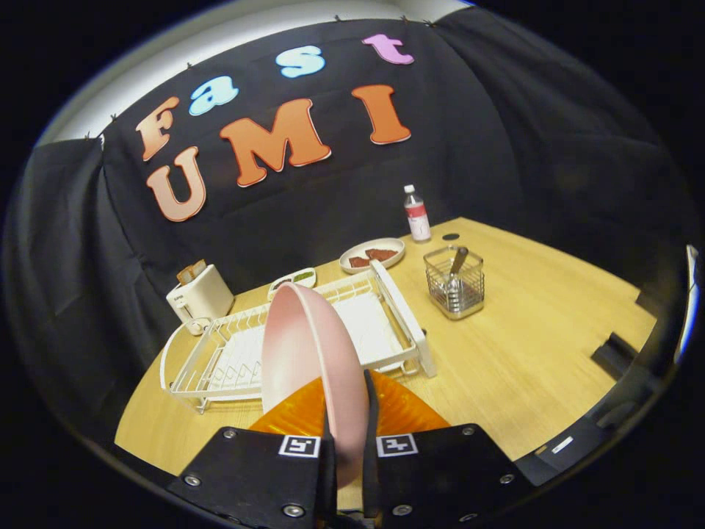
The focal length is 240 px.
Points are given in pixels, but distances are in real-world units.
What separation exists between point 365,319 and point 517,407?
307mm

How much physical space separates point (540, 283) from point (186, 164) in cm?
107.5

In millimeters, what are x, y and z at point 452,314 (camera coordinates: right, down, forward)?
(153, 86, 339)

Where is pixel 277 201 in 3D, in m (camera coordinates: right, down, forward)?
(-0.245, -0.241, 0.746)

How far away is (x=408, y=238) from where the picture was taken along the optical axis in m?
0.79

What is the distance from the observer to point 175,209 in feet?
2.26

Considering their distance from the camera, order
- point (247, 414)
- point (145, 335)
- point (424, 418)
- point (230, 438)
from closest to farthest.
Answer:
point (230, 438) < point (424, 418) < point (247, 414) < point (145, 335)

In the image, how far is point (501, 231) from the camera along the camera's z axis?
23.72 inches

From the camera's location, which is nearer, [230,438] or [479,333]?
[230,438]

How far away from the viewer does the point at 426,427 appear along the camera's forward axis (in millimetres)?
73

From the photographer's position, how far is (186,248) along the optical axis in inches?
29.71

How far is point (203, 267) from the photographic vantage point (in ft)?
2.02

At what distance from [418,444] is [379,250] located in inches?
26.14

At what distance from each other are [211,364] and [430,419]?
469 millimetres

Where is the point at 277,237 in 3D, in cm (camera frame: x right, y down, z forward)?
(-25.4, -10.7, 79.1)

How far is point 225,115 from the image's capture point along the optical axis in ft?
1.94

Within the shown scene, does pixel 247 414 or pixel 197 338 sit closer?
pixel 247 414

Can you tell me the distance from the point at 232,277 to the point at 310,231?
1.173ft

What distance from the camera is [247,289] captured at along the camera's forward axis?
842mm

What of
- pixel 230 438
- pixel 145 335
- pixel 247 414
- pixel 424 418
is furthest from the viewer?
pixel 145 335

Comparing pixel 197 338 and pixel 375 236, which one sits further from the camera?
pixel 375 236

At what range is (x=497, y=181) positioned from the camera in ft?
2.52

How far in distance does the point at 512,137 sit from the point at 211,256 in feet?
4.27
